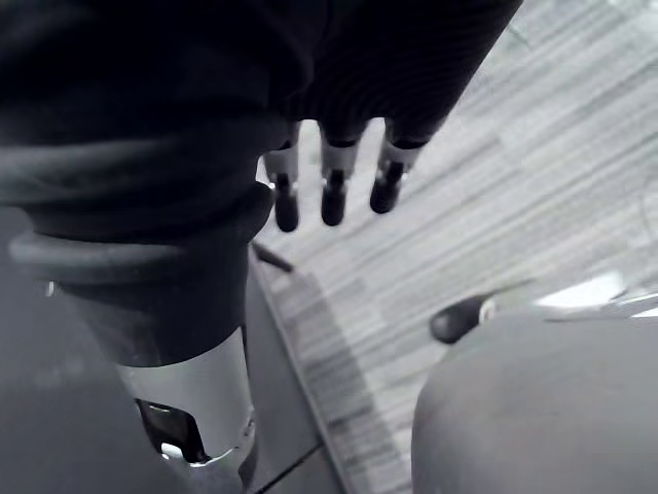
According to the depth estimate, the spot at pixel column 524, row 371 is 5.8 in from the camera.
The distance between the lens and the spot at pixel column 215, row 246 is 2.4 in.
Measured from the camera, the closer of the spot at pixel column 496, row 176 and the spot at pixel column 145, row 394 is the spot at pixel column 145, row 394.
